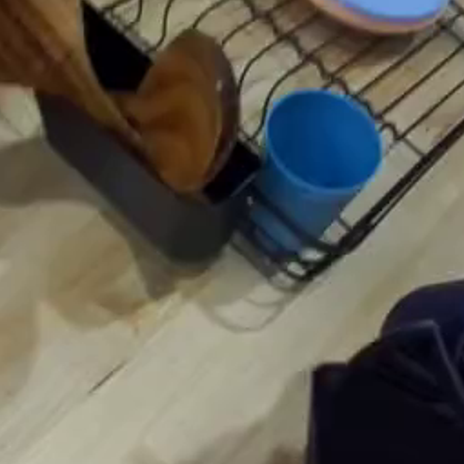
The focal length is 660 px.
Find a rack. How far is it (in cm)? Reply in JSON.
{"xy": [430, 77], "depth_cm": 63.3}
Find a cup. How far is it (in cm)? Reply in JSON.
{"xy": [324, 142], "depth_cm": 44.8}
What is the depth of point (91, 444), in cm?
41.0
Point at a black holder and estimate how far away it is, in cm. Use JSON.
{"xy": [190, 224], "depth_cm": 38.4}
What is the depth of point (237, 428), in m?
0.44
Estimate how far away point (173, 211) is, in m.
0.38
